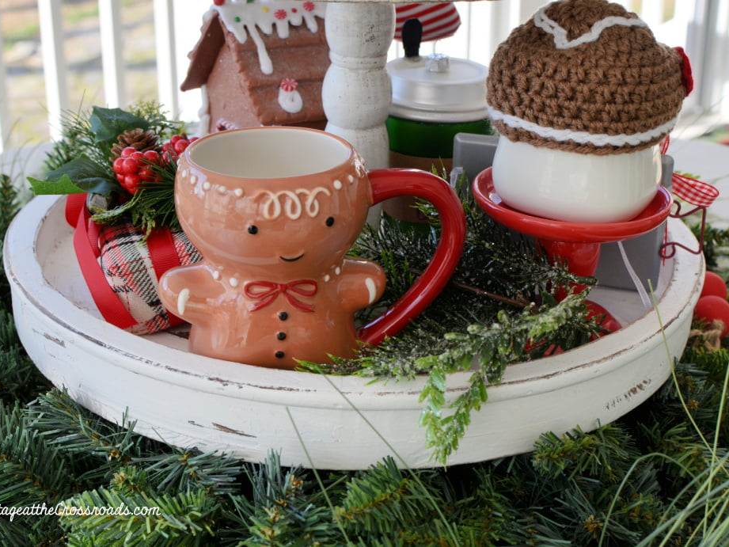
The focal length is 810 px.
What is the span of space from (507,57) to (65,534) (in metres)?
0.39

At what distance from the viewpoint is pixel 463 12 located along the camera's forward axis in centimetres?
157

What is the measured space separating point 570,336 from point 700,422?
133 mm

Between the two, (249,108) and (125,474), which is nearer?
(125,474)

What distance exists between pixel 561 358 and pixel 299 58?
15.8 inches

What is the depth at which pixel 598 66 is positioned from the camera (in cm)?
46

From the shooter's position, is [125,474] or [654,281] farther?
[654,281]

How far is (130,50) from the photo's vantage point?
102 inches

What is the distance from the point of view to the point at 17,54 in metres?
2.49

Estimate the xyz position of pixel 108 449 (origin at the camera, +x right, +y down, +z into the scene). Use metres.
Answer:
(-0.15, 0.10, 0.48)

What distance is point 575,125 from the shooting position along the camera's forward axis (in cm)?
47

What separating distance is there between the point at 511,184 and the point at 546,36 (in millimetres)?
93

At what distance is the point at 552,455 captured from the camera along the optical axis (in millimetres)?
461

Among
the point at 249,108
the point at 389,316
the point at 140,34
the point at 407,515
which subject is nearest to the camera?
the point at 407,515

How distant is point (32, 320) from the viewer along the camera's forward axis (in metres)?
0.54

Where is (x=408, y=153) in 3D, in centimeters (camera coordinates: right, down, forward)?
(4, -10, 69)

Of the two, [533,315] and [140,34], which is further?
[140,34]

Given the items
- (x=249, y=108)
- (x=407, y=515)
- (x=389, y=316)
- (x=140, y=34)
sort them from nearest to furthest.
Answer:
(x=407, y=515) < (x=389, y=316) < (x=249, y=108) < (x=140, y=34)

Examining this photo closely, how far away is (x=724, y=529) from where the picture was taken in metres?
0.39

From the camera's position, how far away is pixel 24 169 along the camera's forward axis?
99 centimetres

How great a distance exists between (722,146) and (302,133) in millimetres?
772

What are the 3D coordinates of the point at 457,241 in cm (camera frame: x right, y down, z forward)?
(6, -2, 52)

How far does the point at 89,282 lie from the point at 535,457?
0.33 m
